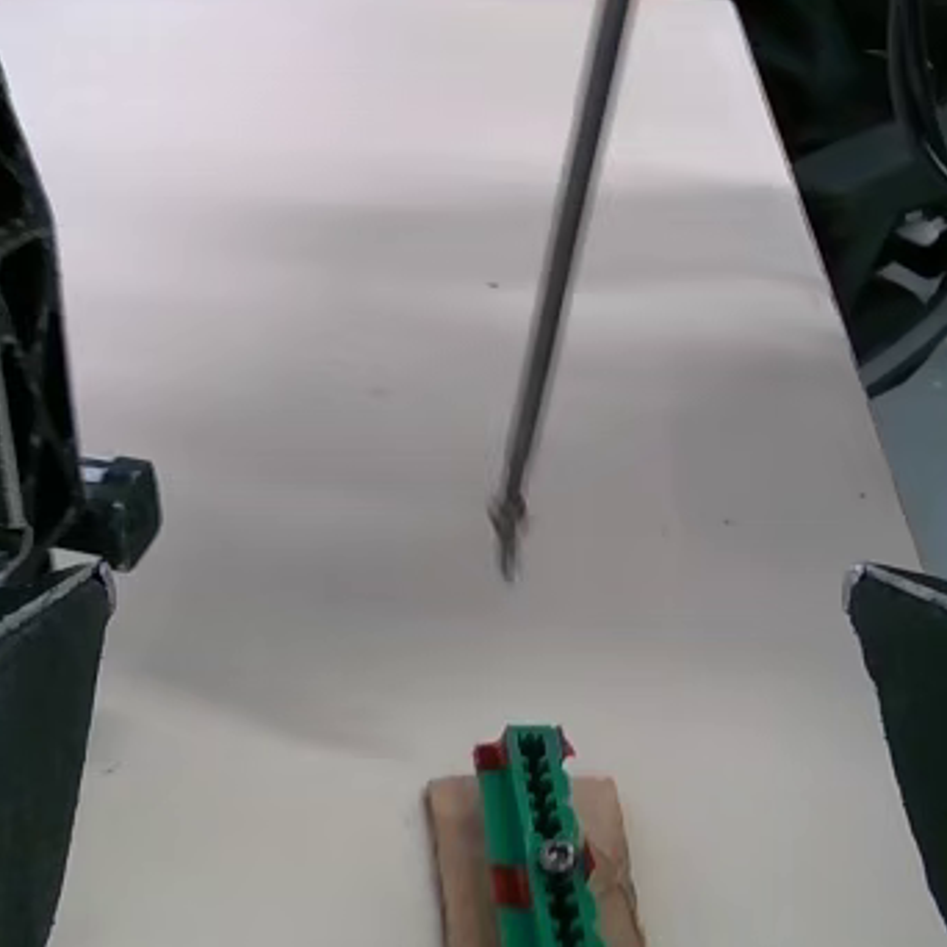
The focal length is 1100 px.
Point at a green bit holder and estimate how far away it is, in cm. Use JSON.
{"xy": [541, 857], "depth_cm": 14.9}
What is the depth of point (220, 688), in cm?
19.5
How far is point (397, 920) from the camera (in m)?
0.16
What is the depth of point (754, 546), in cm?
22.7
